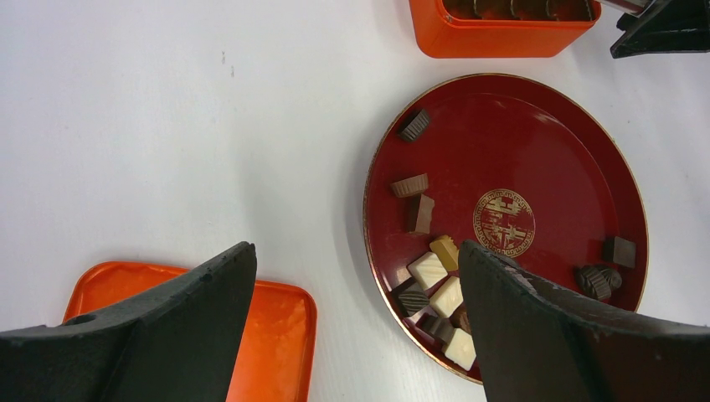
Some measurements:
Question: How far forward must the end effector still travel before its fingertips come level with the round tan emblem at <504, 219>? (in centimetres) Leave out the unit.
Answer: 13.5

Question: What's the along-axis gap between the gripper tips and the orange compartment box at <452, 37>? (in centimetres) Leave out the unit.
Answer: 26.7

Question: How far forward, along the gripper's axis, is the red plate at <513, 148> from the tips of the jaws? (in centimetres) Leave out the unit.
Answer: 20.4

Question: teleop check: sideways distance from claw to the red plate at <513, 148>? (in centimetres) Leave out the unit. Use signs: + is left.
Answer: -16.4

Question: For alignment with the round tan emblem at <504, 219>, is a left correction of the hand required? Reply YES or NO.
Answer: NO

